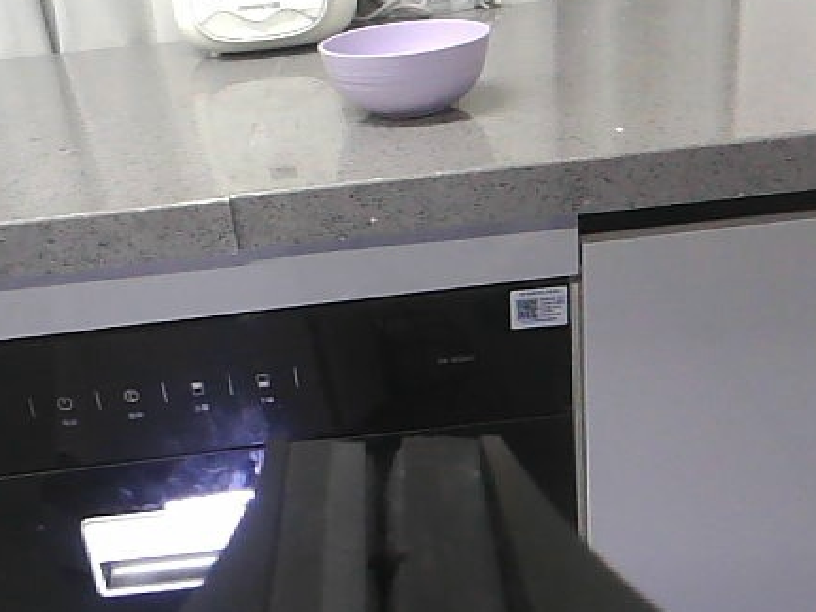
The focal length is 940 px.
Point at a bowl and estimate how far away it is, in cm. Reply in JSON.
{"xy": [403, 70], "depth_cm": 68.2}
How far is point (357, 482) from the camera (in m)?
0.101
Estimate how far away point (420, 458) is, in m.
0.105
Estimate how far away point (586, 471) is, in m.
0.705
